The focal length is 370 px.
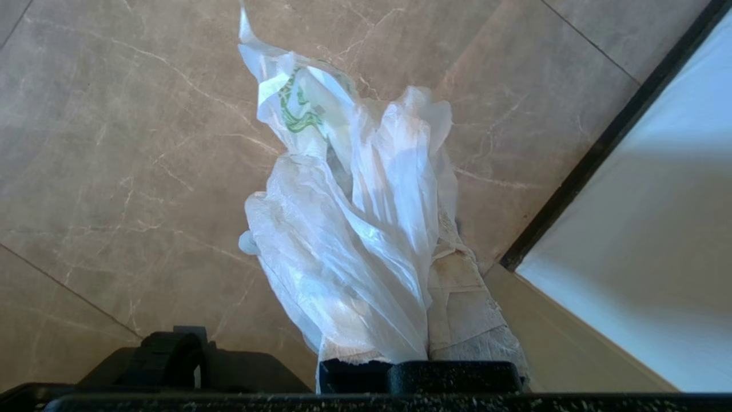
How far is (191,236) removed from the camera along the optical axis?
598 millimetres

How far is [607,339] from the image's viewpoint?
32.6cm

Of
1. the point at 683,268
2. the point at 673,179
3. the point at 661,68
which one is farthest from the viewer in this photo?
the point at 661,68

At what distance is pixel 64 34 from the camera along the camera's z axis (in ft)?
1.84

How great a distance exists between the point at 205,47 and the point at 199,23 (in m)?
0.04

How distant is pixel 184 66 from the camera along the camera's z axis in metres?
0.57

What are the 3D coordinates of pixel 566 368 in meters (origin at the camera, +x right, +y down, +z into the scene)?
(0.185, 0.148, 0.339)

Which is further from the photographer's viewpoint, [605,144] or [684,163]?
[605,144]

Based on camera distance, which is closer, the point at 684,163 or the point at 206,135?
the point at 684,163

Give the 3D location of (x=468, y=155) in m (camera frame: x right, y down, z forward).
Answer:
(0.163, -0.083, 0.593)

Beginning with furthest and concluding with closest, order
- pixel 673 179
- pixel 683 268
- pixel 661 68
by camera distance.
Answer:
pixel 661 68 → pixel 673 179 → pixel 683 268

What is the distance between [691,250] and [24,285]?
0.89 metres

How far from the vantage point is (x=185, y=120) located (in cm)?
57.9

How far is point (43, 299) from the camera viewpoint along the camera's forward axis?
605 millimetres

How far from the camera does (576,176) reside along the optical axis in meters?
0.58

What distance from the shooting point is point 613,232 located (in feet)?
1.37

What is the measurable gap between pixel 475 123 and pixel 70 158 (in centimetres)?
64.3

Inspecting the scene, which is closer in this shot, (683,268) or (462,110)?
(683,268)

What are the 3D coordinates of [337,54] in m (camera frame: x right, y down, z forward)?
(-0.044, -0.237, 0.572)

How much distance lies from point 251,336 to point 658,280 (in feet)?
1.83

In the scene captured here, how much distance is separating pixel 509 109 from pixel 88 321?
770 mm

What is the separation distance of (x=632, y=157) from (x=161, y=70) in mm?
692

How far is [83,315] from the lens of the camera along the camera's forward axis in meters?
0.61
